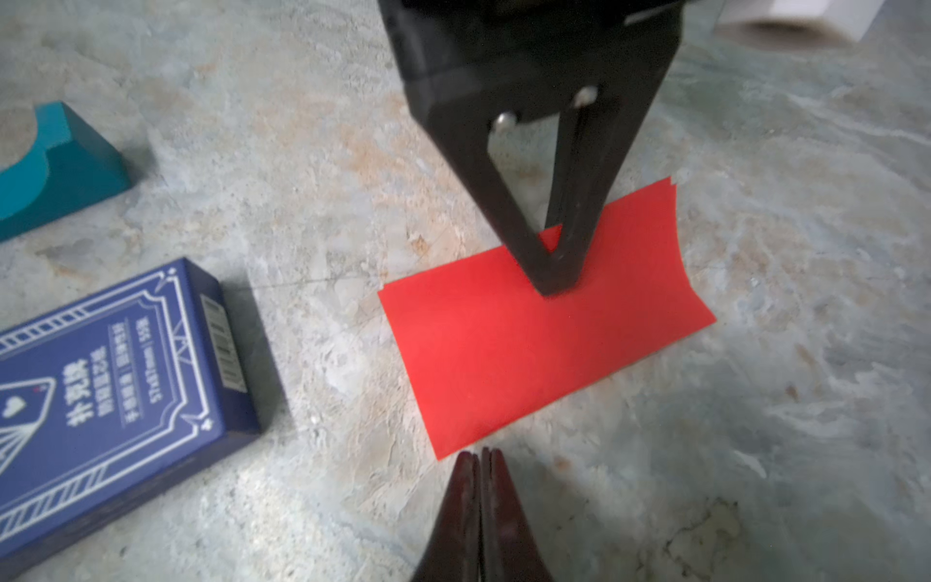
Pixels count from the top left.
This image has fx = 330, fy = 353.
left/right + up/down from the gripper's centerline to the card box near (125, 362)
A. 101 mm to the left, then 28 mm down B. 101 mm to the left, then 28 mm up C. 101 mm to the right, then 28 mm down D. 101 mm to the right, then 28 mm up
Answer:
B
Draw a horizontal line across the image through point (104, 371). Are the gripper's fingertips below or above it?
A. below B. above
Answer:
A
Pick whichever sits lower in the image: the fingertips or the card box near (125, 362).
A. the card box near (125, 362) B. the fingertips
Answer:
B
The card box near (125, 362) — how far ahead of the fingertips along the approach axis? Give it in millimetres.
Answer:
11 mm
